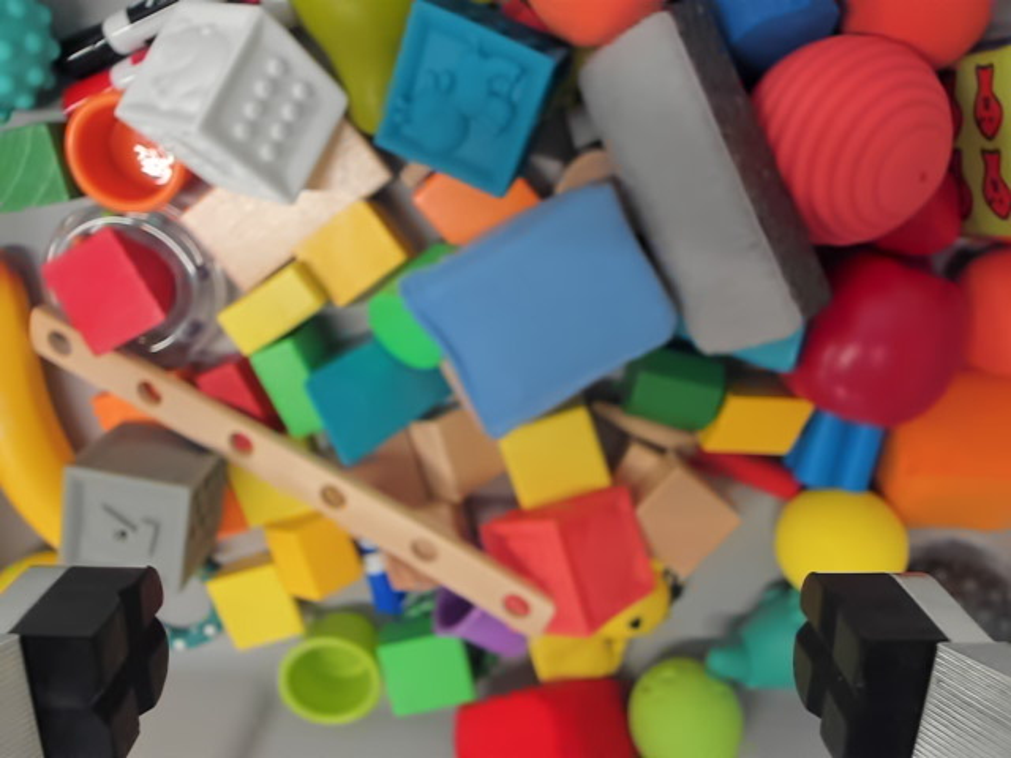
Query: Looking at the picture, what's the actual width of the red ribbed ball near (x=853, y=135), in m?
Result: Around 0.067m, I'd say.
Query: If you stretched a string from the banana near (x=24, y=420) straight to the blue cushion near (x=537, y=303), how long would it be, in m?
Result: About 0.268m, straight-line.
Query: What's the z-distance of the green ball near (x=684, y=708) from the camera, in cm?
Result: About 42.4cm from the camera.
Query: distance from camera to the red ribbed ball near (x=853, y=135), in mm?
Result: 295mm.
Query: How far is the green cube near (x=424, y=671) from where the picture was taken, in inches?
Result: Estimated at 17.4in.
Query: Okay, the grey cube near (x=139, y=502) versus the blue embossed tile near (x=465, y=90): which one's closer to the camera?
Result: Looks like the blue embossed tile.
